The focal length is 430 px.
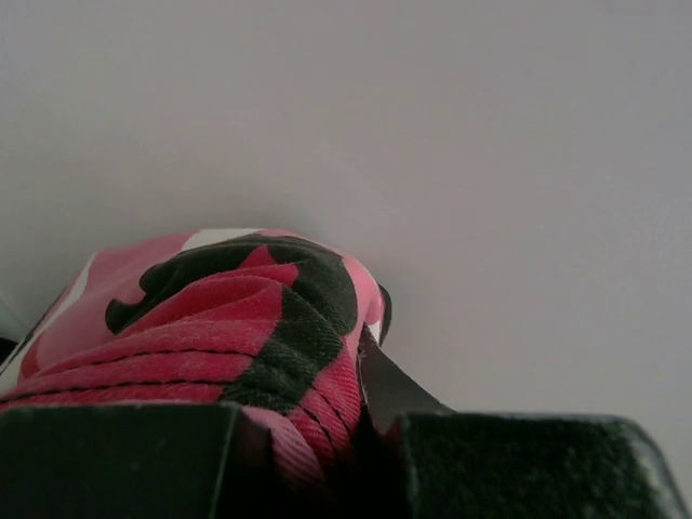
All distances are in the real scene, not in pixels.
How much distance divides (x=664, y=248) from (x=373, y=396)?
0.21 metres

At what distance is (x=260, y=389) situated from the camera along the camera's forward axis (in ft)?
0.21

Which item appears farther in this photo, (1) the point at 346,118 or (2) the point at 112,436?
(1) the point at 346,118

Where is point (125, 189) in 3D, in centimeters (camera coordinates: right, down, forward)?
(-15.3, -5.1, 29.3)

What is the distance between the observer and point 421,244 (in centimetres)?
24.6

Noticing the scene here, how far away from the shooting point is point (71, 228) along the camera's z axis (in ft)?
1.05

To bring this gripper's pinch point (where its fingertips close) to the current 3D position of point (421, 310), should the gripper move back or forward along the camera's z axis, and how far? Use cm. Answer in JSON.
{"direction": "forward", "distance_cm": 11.2}

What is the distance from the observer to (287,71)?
0.23 meters

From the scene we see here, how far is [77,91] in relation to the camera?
277mm

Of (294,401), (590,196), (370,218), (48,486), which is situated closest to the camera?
(48,486)

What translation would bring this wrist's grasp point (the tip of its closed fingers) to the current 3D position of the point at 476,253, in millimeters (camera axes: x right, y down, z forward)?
(77, -26, 90)

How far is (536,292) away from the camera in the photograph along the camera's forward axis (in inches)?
9.33

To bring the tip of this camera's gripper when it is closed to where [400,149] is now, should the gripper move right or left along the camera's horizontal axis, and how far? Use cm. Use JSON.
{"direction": "right", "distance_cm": 3.3}

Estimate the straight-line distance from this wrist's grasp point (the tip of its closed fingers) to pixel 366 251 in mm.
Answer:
113

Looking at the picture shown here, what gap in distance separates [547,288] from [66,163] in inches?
13.02

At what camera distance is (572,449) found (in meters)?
0.03

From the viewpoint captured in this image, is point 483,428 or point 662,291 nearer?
point 483,428

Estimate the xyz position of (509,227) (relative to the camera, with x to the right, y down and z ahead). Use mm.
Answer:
(89, -19, 229)

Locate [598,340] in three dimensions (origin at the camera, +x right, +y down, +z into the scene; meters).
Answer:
(0.142, 0.043, 0.236)

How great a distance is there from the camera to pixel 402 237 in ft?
0.81

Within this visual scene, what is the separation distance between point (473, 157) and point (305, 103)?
0.317 feet

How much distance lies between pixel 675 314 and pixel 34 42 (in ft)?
1.37

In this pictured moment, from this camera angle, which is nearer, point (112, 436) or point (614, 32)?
point (112, 436)

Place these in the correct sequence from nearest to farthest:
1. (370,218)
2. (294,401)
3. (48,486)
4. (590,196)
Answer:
(48,486) → (294,401) → (590,196) → (370,218)

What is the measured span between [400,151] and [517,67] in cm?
6.9

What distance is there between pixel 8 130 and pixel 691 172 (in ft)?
1.40

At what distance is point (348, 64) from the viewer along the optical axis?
22.3cm
